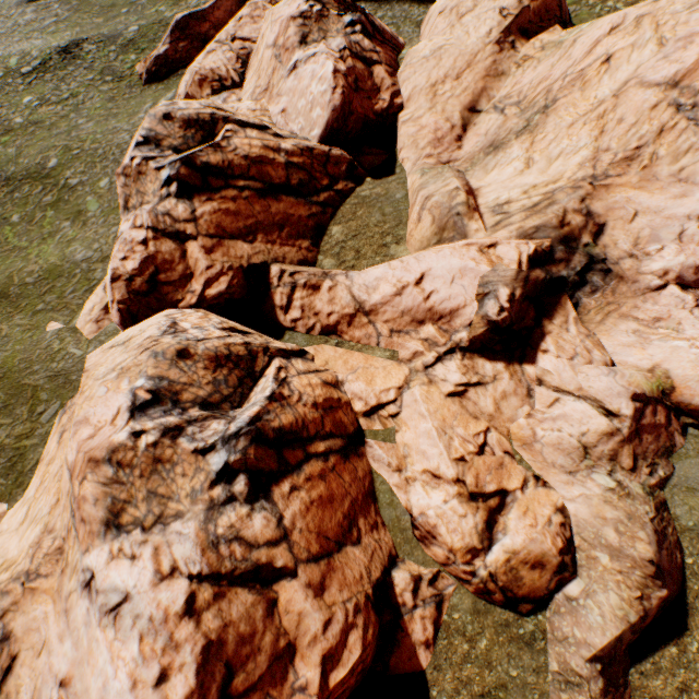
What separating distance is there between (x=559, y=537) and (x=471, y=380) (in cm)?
637

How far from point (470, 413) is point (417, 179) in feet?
46.4

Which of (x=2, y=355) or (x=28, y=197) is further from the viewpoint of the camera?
(x=28, y=197)

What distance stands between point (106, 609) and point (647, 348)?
2008cm

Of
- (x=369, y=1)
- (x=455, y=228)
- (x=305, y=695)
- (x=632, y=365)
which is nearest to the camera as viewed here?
(x=305, y=695)

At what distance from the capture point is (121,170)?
792 inches

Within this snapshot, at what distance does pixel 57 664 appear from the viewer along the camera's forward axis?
10.7m

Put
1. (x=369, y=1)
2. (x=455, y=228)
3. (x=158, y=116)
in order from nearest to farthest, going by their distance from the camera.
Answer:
(x=455, y=228)
(x=158, y=116)
(x=369, y=1)

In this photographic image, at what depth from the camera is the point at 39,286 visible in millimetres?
24031

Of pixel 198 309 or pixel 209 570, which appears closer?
pixel 209 570

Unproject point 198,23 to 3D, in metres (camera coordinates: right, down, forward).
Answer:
(-15.59, -33.61, 36.03)

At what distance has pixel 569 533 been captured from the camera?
12.3 m

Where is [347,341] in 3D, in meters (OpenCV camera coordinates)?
(-0.09, -0.43, 18.17)

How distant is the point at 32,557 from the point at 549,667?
18.5 metres

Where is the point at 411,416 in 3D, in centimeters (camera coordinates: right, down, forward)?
(270, 294, 1528)

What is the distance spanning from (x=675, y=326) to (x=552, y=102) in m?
13.2

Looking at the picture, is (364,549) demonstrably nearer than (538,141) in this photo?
Yes

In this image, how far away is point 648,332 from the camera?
46.1ft

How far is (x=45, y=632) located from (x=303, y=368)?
12680mm

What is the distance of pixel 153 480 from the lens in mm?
10828

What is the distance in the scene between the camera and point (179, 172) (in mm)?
18562

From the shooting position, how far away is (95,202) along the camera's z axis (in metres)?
27.8

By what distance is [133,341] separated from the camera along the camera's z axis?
47.3 ft
